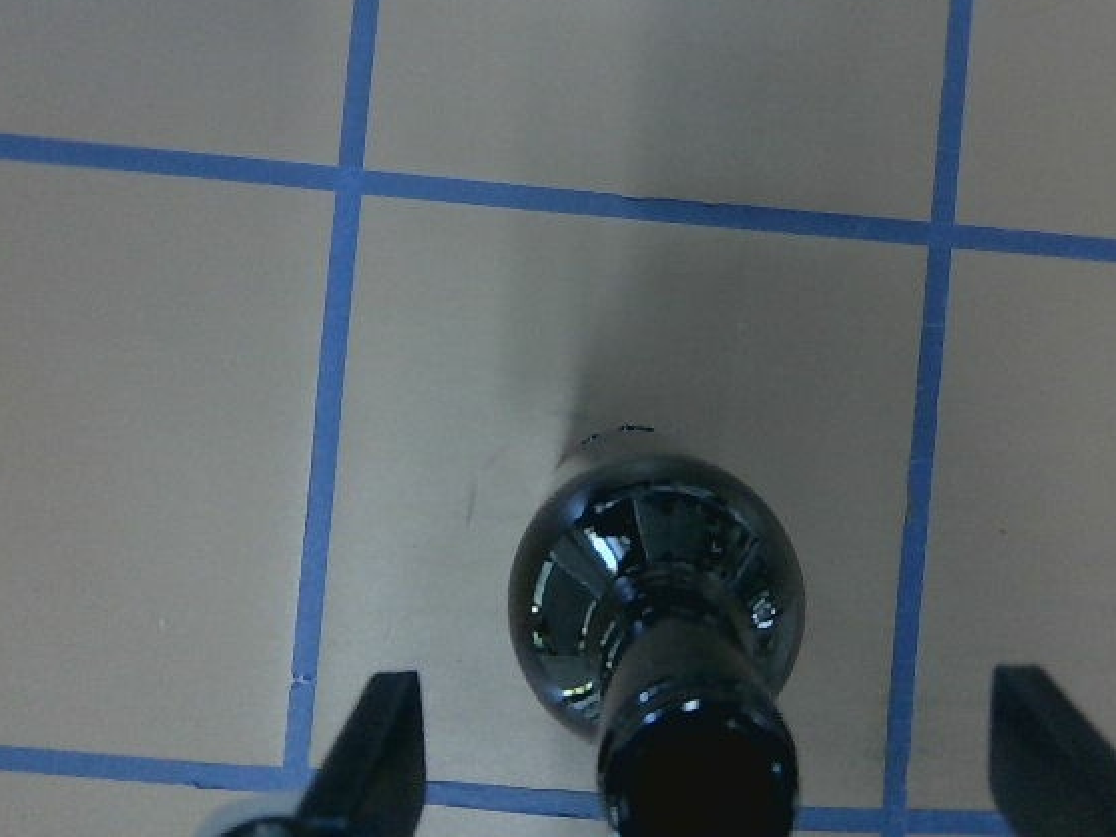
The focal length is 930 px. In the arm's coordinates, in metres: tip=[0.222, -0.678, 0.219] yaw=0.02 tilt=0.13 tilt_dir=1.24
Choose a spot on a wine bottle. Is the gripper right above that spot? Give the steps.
Wine bottle: pixel (653, 567)
Spot straight below the gripper: (699, 691)
Gap right in the image ≈ -0.005 m
Gap up in the image ≈ 0.012 m
Image right, in the arm's axes = (cos(yaw), sin(yaw)) = (cos(0.02), sin(0.02)) = (1.000, 0.020)
Image up, in the arm's axes = (-sin(yaw), cos(yaw)) = (-0.020, 1.000)
Move = gap right * image right + gap up * image up = -0.005 * (1.000, 0.020) + 0.012 * (-0.020, 1.000) = (-0.005, 0.012) m
New position = tip + move = (0.222, -0.678) + (-0.005, 0.012) = (0.217, -0.666) m
Length of the move = sqrt((-0.005)^2 + 0.012^2) = 0.013 m
Lined up (within 0.02 m)? 0.013 < 0.02, so yes
